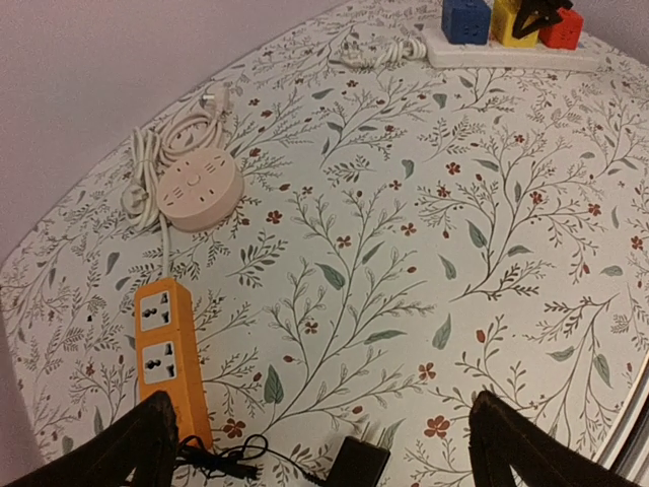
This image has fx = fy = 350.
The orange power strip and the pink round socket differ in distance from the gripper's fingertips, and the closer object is the orange power strip.
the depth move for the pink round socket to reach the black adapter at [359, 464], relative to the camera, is closer
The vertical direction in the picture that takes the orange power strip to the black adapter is down.
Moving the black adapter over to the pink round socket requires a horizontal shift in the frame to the left.
